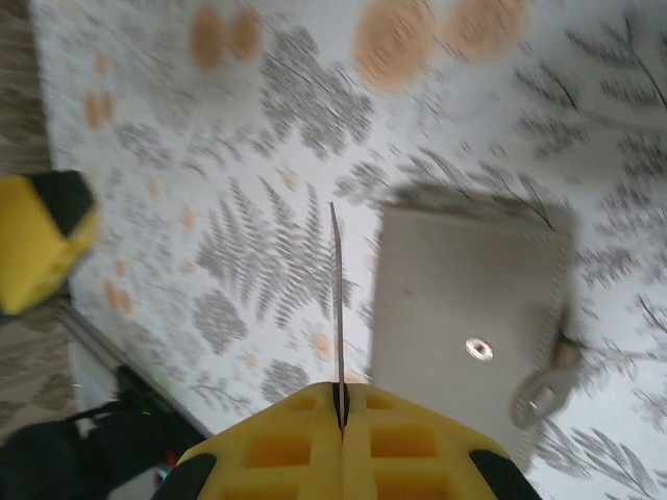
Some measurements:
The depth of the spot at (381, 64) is 0.185 meters.
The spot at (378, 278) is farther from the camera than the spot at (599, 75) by 0.068 meters.
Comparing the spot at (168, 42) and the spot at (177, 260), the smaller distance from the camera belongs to the spot at (168, 42).
